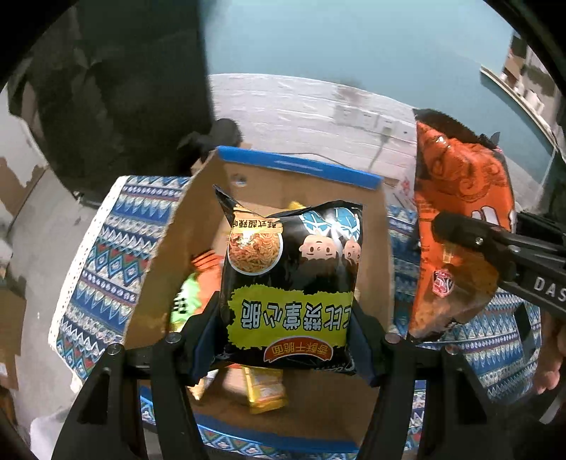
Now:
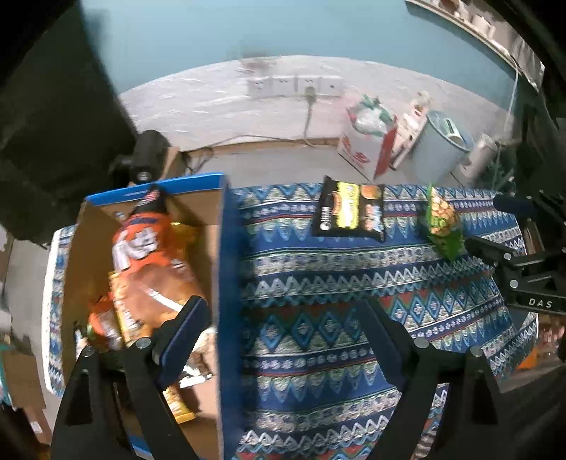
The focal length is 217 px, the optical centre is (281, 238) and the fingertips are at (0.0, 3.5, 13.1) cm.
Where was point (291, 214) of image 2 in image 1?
[397, 229]
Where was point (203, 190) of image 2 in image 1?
[356, 186]
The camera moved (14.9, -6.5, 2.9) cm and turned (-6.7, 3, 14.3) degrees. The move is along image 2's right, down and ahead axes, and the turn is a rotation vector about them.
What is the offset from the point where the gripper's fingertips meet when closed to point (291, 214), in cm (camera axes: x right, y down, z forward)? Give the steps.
In image 1: (397, 229)
Lens distortion: too large to triangulate
Estimated depth ≈ 30.4 cm
Right of the camera = (x - centre x) × depth / focal length = (291 - 281) × 30.4 / 217 = 1.4 cm
Down from the camera = (y - centre y) × depth / focal length = (214 - 238) × 30.4 / 217 = -3.4 cm
Offset = (right, down, depth) - fingertips = (1.4, -3.4, 30.4) - (0.0, 3.5, 13.1) = (1.4, -6.9, 17.3) cm
Between the fingers? no
